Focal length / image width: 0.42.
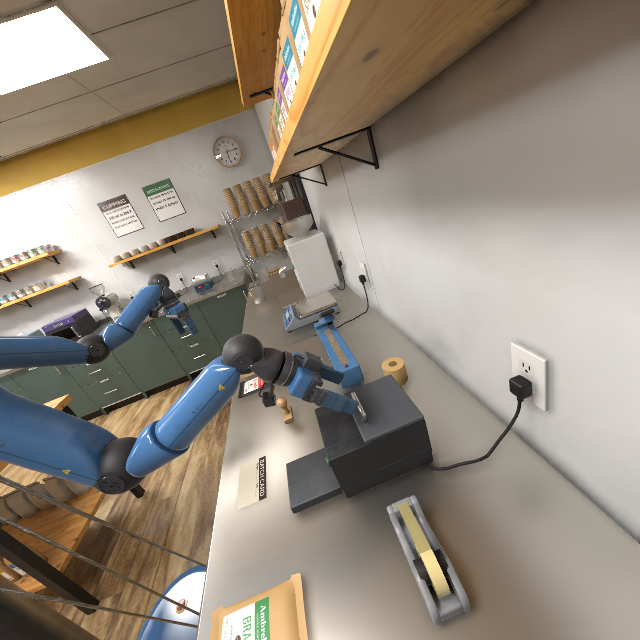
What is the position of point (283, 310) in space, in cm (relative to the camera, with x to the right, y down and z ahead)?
(-23.1, -6.0, 180.6)

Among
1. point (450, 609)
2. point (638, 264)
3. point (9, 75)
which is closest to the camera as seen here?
point (638, 264)

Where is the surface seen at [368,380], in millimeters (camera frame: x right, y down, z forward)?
(160, 199, 938)

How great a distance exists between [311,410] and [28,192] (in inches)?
154.60

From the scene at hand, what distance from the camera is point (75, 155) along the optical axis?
2.89m

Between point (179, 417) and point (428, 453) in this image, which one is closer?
point (179, 417)

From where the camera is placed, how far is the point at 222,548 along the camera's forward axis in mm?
610

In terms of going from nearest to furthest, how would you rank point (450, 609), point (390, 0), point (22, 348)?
point (390, 0), point (450, 609), point (22, 348)

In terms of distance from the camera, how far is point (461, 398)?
0.75m

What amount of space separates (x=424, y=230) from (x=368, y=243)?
45.0 cm

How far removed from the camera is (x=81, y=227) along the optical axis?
311.9 centimetres

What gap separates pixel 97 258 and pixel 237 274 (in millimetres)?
1553

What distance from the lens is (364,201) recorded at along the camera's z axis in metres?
0.98

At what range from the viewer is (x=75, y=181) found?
296.6cm

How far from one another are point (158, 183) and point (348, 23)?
11.917 ft

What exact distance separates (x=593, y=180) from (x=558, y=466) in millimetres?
507

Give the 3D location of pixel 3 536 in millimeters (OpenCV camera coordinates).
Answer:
(-1354, 926, 1220)

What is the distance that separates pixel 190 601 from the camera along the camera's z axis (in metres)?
1.11

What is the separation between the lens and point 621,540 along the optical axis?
42.6 cm

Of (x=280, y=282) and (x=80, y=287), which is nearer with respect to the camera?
(x=280, y=282)

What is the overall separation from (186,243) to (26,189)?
5.086 ft

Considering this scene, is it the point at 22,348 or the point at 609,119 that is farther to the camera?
the point at 22,348

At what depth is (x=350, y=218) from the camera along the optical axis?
1.22m
